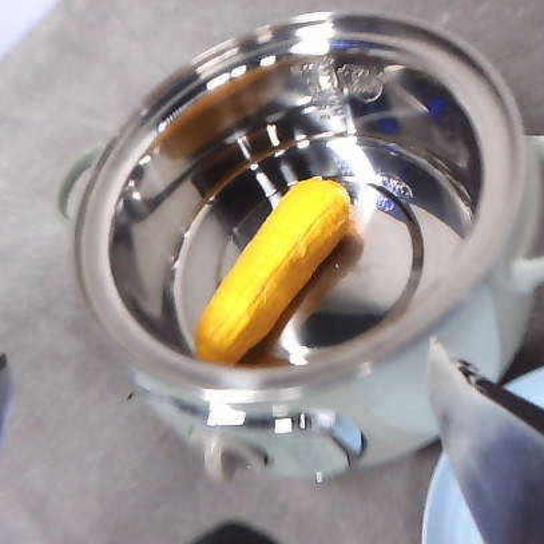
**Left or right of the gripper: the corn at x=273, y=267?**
right

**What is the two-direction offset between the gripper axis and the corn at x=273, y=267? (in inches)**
right: 1.1, down: 2.3

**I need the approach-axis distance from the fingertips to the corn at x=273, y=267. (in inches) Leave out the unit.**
7.8

